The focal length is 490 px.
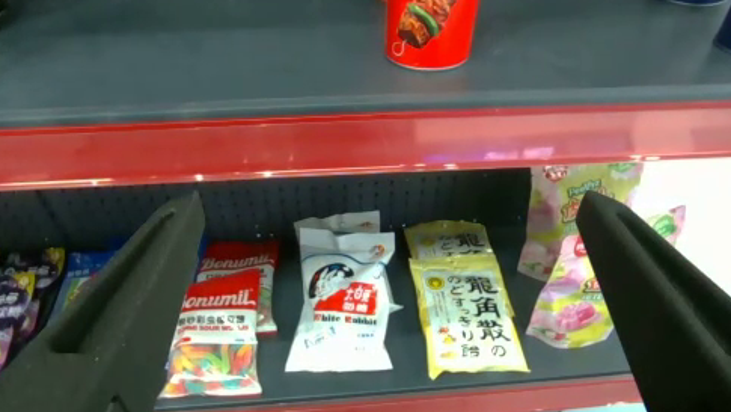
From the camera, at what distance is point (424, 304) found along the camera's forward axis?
731 millimetres

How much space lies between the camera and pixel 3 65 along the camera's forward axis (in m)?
0.379

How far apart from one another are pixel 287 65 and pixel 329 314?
1.333 ft

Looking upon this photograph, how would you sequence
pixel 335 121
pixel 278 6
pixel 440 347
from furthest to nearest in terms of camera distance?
pixel 440 347, pixel 278 6, pixel 335 121

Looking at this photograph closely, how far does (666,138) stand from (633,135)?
0.027 m

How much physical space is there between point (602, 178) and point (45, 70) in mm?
609

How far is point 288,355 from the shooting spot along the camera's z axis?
677 millimetres

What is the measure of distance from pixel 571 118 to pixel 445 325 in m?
0.431

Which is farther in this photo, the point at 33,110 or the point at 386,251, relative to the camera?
the point at 386,251

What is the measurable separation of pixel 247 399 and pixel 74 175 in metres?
0.411

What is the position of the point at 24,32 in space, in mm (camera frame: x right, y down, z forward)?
(-303, -154, 427)

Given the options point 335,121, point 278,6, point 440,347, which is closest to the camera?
point 335,121

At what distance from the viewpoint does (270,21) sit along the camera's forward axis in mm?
445

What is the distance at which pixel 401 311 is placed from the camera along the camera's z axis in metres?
0.731

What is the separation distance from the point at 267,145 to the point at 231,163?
0.094 ft

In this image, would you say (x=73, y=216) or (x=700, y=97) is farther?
(x=73, y=216)

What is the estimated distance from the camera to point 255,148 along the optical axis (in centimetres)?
33.1

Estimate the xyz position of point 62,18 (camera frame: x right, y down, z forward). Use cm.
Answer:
(-28.3, -17.5, 45.2)

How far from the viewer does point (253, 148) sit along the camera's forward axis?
33.0 cm

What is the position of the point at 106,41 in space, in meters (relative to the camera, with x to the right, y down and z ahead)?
(-0.221, -0.140, 0.414)

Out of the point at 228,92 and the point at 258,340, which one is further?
the point at 258,340

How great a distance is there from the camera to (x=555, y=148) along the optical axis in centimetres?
35.6

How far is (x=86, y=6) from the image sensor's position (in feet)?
1.558
